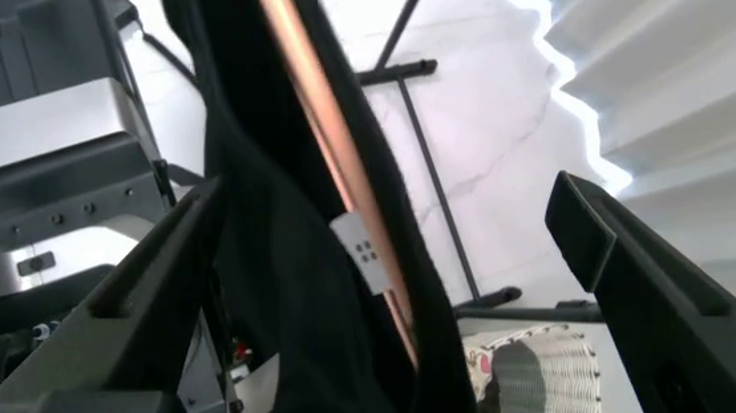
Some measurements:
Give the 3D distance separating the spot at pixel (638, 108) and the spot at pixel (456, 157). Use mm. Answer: 519 mm
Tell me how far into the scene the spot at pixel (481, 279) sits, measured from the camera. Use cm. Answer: 124 cm
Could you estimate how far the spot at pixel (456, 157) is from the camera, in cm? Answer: 130 cm
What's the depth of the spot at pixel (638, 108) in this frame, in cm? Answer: 122 cm
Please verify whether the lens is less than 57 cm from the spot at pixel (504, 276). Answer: Nope
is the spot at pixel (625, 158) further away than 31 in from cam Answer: Yep
